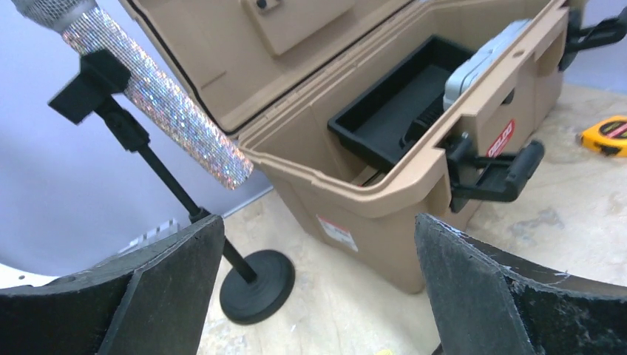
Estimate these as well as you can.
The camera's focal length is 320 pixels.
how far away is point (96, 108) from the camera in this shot ~271 millimetres.
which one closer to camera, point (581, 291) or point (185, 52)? Point (581, 291).
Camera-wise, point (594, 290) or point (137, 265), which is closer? Point (594, 290).
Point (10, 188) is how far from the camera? ~520 millimetres.
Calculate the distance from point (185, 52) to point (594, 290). ~420 millimetres.
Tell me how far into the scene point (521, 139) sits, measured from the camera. ~427 millimetres.
